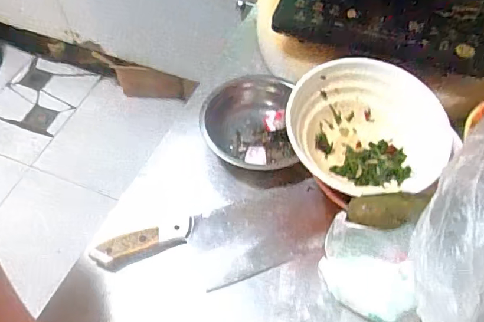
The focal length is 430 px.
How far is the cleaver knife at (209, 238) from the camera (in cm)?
52.0
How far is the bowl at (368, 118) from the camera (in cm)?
51.5
